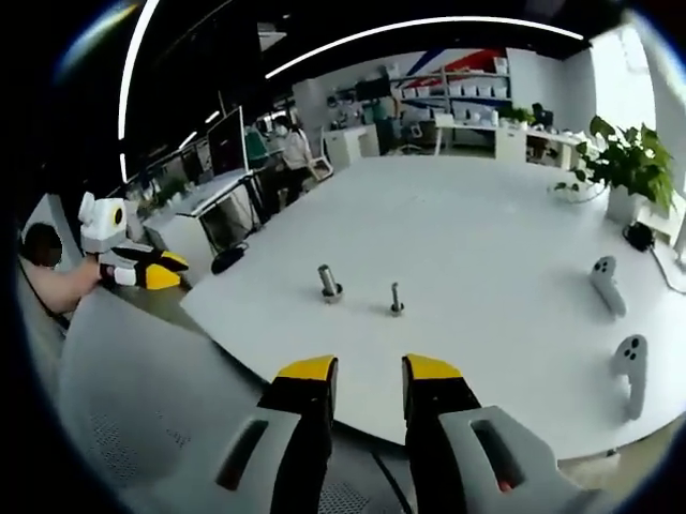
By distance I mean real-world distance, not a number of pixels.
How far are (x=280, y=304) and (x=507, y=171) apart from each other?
95.1cm

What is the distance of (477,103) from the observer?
3.534 meters

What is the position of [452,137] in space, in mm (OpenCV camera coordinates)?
(2064, -2668, 4222)

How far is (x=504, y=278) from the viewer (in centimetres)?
33.4

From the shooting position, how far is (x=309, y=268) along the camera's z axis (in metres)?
0.472

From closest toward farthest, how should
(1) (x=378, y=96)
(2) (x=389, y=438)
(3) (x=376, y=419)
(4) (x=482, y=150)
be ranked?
1. (2) (x=389, y=438)
2. (3) (x=376, y=419)
3. (1) (x=378, y=96)
4. (4) (x=482, y=150)

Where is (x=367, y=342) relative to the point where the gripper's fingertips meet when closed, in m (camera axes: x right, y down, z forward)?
(-0.001, 0.062, 0.175)

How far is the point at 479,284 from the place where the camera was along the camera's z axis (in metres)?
0.340

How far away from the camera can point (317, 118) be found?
4.464 meters

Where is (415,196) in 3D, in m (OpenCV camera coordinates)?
(0.171, -0.189, 0.665)

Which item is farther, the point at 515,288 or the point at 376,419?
the point at 515,288

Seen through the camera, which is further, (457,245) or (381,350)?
(457,245)

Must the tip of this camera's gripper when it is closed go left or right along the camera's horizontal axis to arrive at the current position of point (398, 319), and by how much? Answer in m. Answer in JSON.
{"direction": "right", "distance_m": 0.046}

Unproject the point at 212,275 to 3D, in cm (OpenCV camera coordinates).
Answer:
(-40.9, 5.0, 53.7)

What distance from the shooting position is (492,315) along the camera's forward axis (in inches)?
11.28

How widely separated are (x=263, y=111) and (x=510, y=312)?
5.553m

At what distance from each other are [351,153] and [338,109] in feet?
5.896

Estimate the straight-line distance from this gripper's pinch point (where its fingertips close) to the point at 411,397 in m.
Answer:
0.052

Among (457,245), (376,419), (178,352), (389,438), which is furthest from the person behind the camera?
(457,245)

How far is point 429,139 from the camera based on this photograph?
15.144ft

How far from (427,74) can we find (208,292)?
224.00 inches

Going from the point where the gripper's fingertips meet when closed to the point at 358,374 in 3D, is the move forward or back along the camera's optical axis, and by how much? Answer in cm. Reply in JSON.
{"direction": "forward", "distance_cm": 13.7}

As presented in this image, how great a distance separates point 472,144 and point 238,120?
4.938 metres

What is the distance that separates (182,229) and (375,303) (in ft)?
7.379

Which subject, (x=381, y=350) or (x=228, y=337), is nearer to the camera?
(x=381, y=350)

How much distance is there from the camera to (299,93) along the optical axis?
13.455 ft

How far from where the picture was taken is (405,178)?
32.44 inches
